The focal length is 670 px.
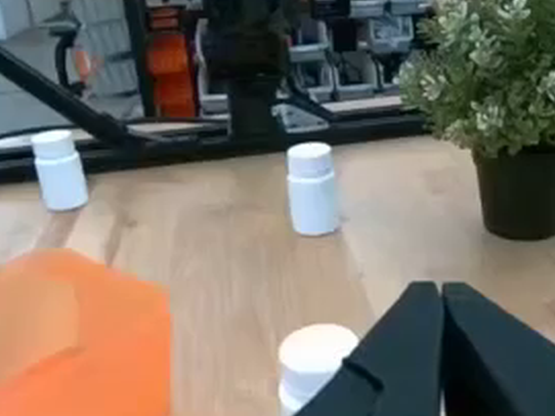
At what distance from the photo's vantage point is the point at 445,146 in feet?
2.357

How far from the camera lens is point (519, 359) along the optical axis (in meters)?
0.073

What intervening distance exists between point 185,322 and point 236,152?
331mm

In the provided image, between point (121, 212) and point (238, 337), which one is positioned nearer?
point (238, 337)

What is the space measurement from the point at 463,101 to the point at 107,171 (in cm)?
45.1

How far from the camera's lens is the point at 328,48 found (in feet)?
7.811

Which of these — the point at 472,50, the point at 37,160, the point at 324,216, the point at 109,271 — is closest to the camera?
the point at 109,271

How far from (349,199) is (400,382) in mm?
550

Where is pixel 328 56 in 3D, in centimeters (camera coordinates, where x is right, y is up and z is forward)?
(19.1, 55.0, 239.2)

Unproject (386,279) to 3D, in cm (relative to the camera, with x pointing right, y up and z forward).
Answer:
(7.9, -5.1, 47.4)

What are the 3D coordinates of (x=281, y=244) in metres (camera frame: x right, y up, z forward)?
(0.005, -0.030, 0.546)

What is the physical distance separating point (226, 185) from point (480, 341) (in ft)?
1.998

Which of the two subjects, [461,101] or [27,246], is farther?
[27,246]

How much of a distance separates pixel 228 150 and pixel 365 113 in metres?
0.176

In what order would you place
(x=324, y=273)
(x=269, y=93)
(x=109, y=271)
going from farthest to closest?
(x=269, y=93) > (x=324, y=273) > (x=109, y=271)

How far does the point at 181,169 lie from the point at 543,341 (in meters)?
0.681

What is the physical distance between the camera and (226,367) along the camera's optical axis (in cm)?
40.4

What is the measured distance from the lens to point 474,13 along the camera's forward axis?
16.82 inches

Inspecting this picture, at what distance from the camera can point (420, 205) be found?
22.97 inches

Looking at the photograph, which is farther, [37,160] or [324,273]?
[37,160]

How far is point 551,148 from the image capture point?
44.1 centimetres

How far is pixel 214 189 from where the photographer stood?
0.674 m

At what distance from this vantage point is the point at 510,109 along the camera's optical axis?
0.410 metres
